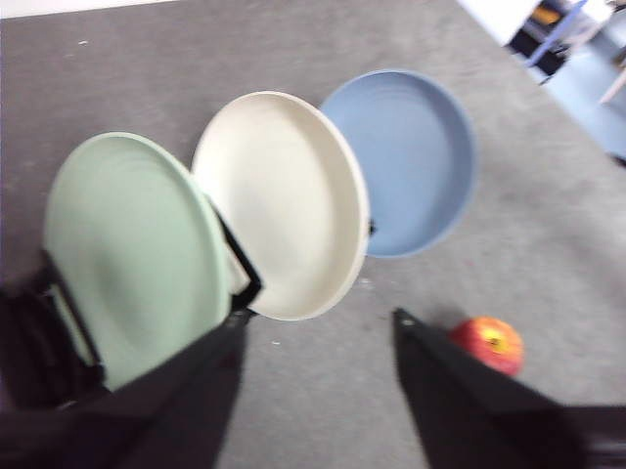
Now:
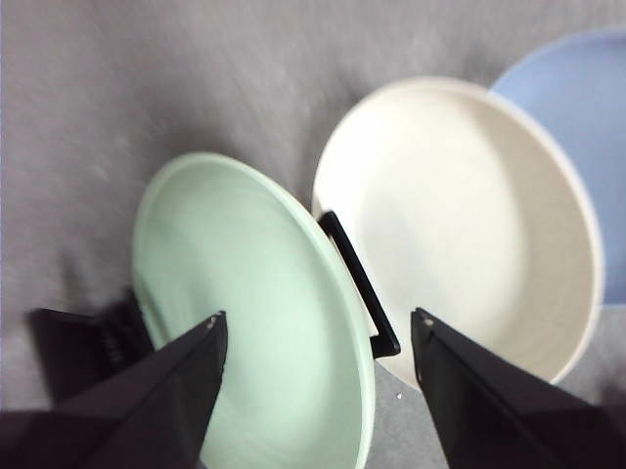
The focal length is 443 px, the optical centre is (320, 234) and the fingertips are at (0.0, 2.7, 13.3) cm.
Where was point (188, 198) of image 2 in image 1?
[88, 181]
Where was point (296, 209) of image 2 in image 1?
[176, 162]
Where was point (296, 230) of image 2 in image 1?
[177, 182]
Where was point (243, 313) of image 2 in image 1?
[137, 266]
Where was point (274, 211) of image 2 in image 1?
[157, 167]
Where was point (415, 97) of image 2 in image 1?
[253, 104]
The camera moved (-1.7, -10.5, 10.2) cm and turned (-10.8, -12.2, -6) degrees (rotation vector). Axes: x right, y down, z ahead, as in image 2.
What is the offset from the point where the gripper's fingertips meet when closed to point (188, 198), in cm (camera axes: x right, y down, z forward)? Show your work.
Same point in image 1: (88, 181)
Lens distortion: small
Without the rotation = (88, 181) rotated by (10.8, 12.2, 6) degrees = (201, 83)
Shift in y = 83 - 198 = -115 px
Pixels from centre = 83 - 234 = -151 px
Depth = (focal length × move down - pixels from centre × move ahead) / shift = (443 × (-10.5) - (-151) × 10.2) / (-115) = (-4651.5 - (-1540.2)) / (-115) = -3111.3 / (-115) = 27.1 cm
Right of the camera = (x - centre x) × depth / focal length = (188 - 320) × 27.1 / 443 = -8.1 cm
Down from the camera = (y - centre y) × depth / focal length = (198 - 234) × 27.1 / 443 = -2.2 cm
From the fingertips = (right, down, depth) - fingertips = (-8.1, -2.2, 27.1) - (0.0, 2.7, 13.3) = (-8.1, -4.9, 13.8) cm
Between the fingers? no
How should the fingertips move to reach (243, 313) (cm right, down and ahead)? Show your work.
Same point in image 1: (137, 266)
Lens distortion: small
Without the rotation = (137, 266) rotated by (10.8, 12.2, 6) degrees = (241, 169)
Shift in y = 169 - 313 = -144 px
Pixels from centre = 169 - 234 = -65 px
Depth = (focal length × move down - pixels from centre × move ahead) / shift = (443 × (-10.5) - (-65) × 10.2) / (-144) = (-4651.5 - (-663)) / (-144) = -3988.5 / (-144) = 27.7 cm
Right of the camera = (x - centre x) × depth / focal length = (243 - 320) × 27.7 / 443 = -4.8 cm
Down from the camera = (y - centre y) × depth / focal length = (313 - 234) × 27.7 / 443 = 4.9 cm
From the fingertips = (right, down, depth) - fingertips = (-4.8, 4.9, 27.7) - (0.0, 2.7, 13.3) = (-4.8, 2.2, 14.4) cm
Between the fingers? no
